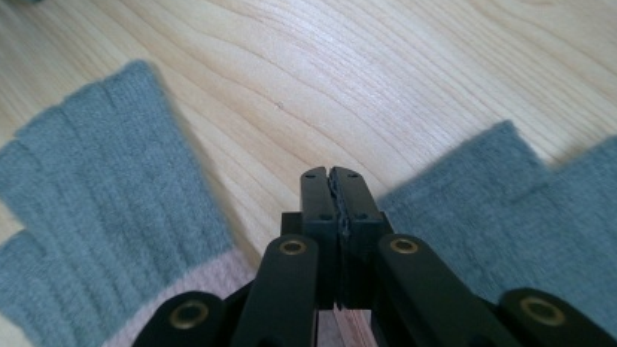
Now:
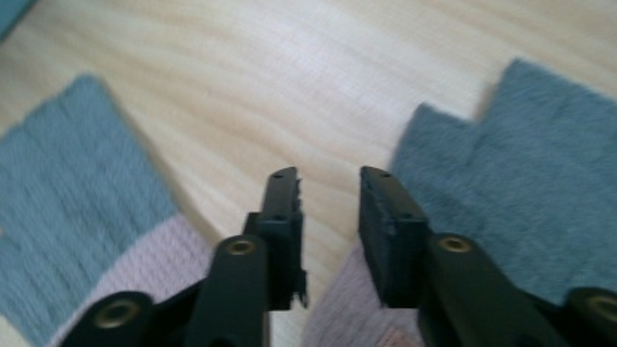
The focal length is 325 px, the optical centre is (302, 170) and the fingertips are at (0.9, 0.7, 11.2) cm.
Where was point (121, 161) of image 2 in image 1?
[173, 174]
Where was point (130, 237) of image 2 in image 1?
[178, 267]
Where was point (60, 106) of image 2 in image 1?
[106, 92]
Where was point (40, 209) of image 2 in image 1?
[74, 212]
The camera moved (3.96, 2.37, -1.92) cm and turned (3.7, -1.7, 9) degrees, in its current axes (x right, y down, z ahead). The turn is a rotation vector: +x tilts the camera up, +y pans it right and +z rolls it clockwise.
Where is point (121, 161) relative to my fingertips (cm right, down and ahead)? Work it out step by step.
In image 1: (173, 174)
Lens distortion: small
With the camera's turn undone = (173, 174) rotated by (-3.7, 1.7, -9) degrees = (187, 214)
Shift in x = 187 - 121 = 66 px
Pixels from centre = 187 - 302 = -115 px
Depth = (focal length * move right - pixels from centre * move ahead) / shift = (325 * 3.96 - (-115) * (-1.92)) / 66 = (1287 - 220.8) / 66 = 1066.2 / 66 = 16.2 cm
Right of the camera = (x - centre x) * depth / focal length = (121 - 302) * 16.2 / 325 = -9.0 cm
Down from the camera = (y - centre y) * depth / focal length = (161 - 170) * 16.2 / 325 = -0.4 cm
Offset = (right, down, depth) - fingertips = (-9.0, -0.4, 16.2) - (0.9, 0.7, 11.2) = (-9.9, -1.1, 5.0) cm
Is that point where the fingertips would close? no
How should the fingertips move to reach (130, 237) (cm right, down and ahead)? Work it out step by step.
In image 1: (178, 267)
Lens distortion: small
With the camera's turn undone = (178, 267) rotated by (-3.7, 1.7, -9) degrees = (205, 307)
Shift in x = 205 - 130 = 75 px
Pixels from centre = 205 - 302 = -97 px
Depth = (focal length * move right - pixels from centre * move ahead) / shift = (325 * 3.96 - (-97) * (-1.92)) / 75 = (1287 - 186.24) / 75 = 1100.76 / 75 = 14.7 cm
Right of the camera = (x - centre x) * depth / focal length = (130 - 302) * 14.7 / 325 = -7.8 cm
Down from the camera = (y - centre y) * depth / focal length = (237 - 170) * 14.7 / 325 = 3.0 cm
Offset = (right, down, depth) - fingertips = (-7.8, 3.0, 14.7) - (0.9, 0.7, 11.2) = (-8.7, 2.3, 3.5) cm
Is that point where the fingertips would close? no
